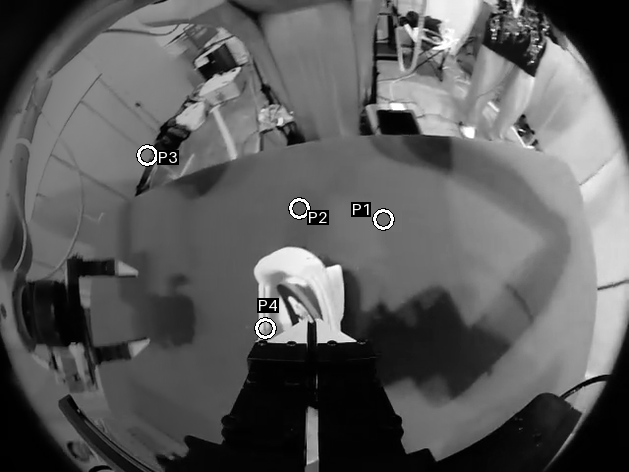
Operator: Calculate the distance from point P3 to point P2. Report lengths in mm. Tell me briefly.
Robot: About 2290 mm, straight-line.
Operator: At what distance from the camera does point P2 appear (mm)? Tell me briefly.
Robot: It's roughly 312 mm from the lens.
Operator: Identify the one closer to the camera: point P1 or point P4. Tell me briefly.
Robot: Point P4 is closer.
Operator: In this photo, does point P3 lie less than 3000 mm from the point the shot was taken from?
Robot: yep
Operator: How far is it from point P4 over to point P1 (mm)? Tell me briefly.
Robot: That's roughly 209 mm.
